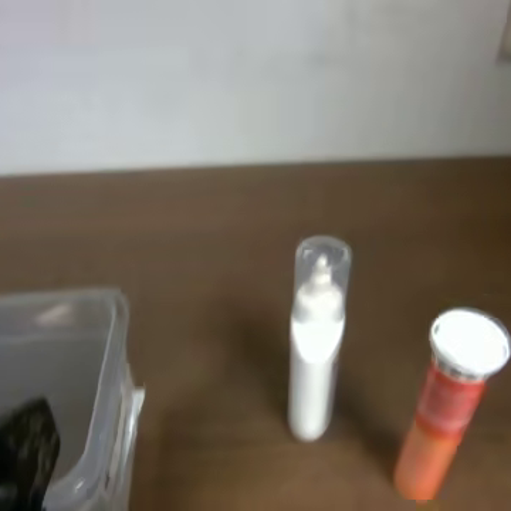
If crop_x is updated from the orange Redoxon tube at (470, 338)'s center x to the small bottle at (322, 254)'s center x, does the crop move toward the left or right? left
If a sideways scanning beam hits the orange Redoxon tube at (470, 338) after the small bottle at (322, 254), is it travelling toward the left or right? right
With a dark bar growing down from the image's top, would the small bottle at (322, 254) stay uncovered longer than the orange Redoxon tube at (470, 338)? no
